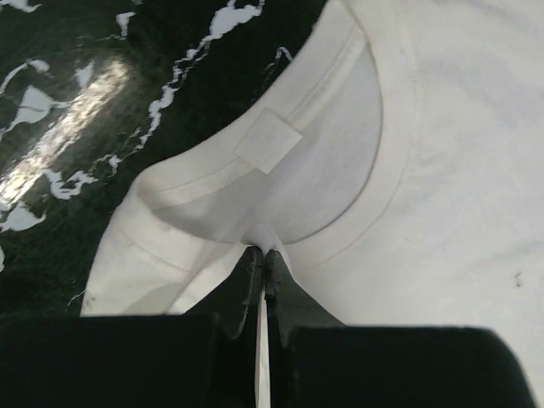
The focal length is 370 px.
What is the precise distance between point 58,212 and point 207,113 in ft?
0.33

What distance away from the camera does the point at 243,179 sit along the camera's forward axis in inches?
8.66

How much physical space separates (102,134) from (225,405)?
17.6cm

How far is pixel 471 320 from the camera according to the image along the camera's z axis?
0.30 meters

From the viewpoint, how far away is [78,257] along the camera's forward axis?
212 millimetres

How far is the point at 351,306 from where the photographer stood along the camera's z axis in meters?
0.27

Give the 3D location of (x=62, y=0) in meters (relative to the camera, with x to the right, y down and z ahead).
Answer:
(-0.099, -0.096, 0.173)

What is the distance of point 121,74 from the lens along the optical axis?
18.8 centimetres

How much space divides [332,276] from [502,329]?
0.18 meters

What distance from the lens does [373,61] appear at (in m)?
0.22

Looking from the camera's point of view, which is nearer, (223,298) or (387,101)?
(223,298)

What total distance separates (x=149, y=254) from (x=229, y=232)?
49mm

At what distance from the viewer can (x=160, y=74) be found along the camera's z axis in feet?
0.63

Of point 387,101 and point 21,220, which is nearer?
point 21,220

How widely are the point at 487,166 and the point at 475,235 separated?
0.05 m

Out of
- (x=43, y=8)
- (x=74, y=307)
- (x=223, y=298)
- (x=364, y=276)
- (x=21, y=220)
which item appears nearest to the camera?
(x=223, y=298)

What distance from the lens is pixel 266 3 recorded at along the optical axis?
19.4 centimetres

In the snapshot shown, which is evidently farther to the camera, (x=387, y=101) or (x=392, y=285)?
(x=392, y=285)

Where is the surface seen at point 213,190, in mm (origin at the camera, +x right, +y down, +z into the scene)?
(-35, -8, 218)

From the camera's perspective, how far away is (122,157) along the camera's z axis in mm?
201

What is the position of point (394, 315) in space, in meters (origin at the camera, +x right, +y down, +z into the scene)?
(0.095, 0.086, 0.282)

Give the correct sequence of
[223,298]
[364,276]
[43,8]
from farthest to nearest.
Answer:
[364,276] > [43,8] > [223,298]

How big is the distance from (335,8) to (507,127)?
0.15 m
